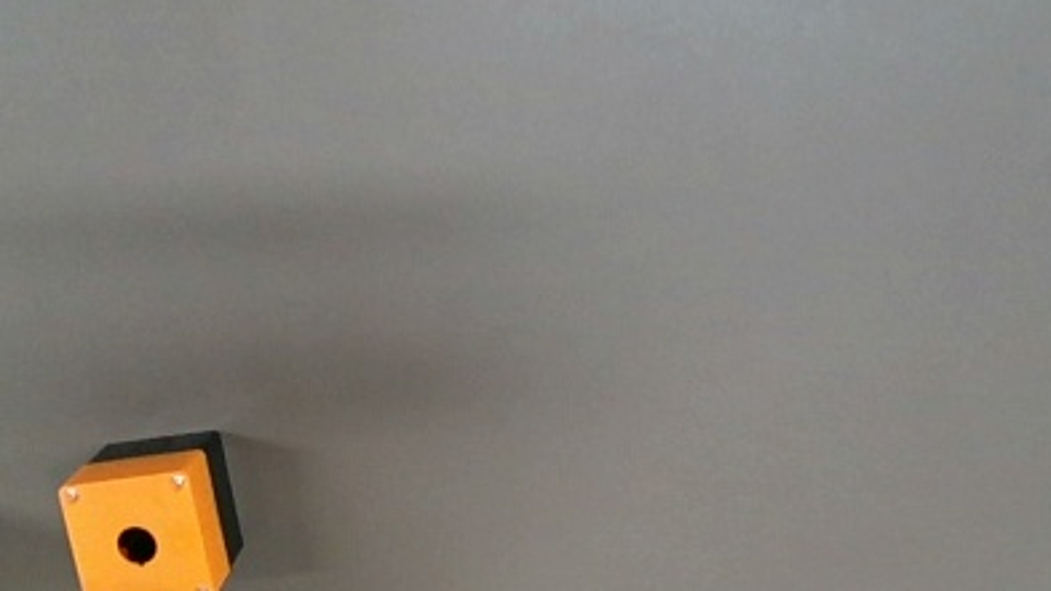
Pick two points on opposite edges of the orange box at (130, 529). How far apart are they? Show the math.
True size: about 8.6 cm
Edge pixels: (70, 542), (233, 509)
Size in the image = sqrt((233 - 70)^2 + (542 - 509)^2) = 166 px
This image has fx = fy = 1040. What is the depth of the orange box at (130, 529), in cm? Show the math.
Depth = focal length * true size / size in the image = 1040 * 8.6 / 166 = 53.9 cm
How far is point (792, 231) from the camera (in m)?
0.573
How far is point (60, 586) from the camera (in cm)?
62.3
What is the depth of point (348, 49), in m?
0.557
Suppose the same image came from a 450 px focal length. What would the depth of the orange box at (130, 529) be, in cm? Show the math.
Depth = focal length * true size / size in the image = 450 * 8.6 / 166 = 23.3 cm
